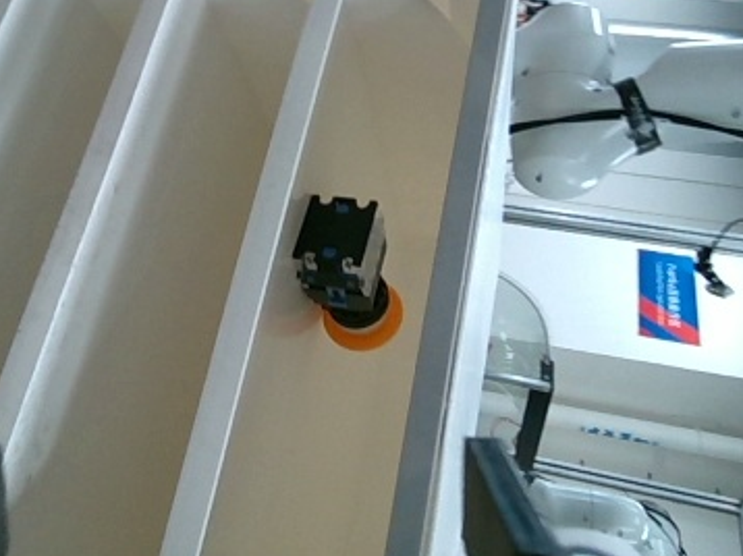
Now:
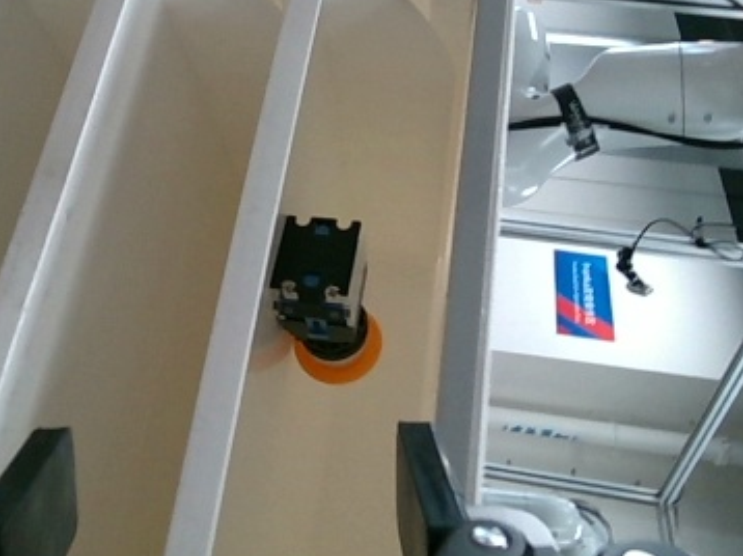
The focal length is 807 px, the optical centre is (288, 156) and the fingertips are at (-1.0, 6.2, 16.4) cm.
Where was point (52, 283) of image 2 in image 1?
[101, 244]
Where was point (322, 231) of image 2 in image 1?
[343, 209]
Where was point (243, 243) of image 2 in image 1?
[260, 218]
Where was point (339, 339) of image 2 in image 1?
[357, 308]
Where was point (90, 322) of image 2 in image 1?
[133, 282]
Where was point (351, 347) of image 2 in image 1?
[372, 316]
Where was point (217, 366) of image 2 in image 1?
[228, 334]
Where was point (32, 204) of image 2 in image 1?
[82, 178]
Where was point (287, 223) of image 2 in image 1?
[311, 201]
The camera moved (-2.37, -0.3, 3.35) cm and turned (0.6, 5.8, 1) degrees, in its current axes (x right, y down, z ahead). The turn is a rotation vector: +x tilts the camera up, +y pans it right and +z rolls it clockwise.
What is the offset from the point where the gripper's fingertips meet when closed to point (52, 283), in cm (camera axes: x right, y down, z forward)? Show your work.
Same point in image 1: (101, 244)
Lens distortion: small
Without the rotation = (101, 244) rotated by (-0.6, -5.8, -1) degrees = (14, 259)
Parallax in x = 14 - 52 = -38 px
Pixels from centre = 14 - 288 = -274 px
Depth = (focal length × move right - pixels from centre × move ahead) / parallax = (807 × (-2.37) - (-274) × 3.35) / (-38) = (-1912.59 - (-917.9)) / (-38) = -994.69 / (-38) = 26.2 cm
Right of the camera = (x - centre x) × depth / focal length = (52 - 288) × 26.2 / 807 = -7.7 cm
Down from the camera = (y - centre y) × depth / focal length = (283 - 156) × 26.2 / 807 = 4.1 cm
Offset = (right, down, depth) - fingertips = (-7.7, 4.1, 26.2) - (-1.0, 6.2, 16.4) = (-6.7, -2.1, 9.8) cm
Between the fingers? no
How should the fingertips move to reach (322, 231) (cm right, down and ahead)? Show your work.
Same point in image 1: (343, 209)
Lens distortion: small
Without the rotation = (343, 209) rotated by (-0.6, -5.8, -1) degrees = (262, 217)
Parallax in x = 262 - 322 = -60 px
Pixels from centre = 262 - 288 = -26 px
Depth = (focal length × move right - pixels from centre × move ahead) / parallax = (807 × (-2.37) - (-26) × 3.35) / (-60) = (-1912.59 - (-87.1)) / (-60) = -1825.49 / (-60) = 30.4 cm
Right of the camera = (x - centre x) × depth / focal length = (322 - 288) × 30.4 / 807 = 1.3 cm
Down from the camera = (y - centre y) × depth / focal length = (231 - 156) × 30.4 / 807 = 2.8 cm
Offset = (right, down, depth) - fingertips = (1.3, 2.8, 30.4) - (-1.0, 6.2, 16.4) = (2.3, -3.4, 14.0) cm
Between the fingers? no
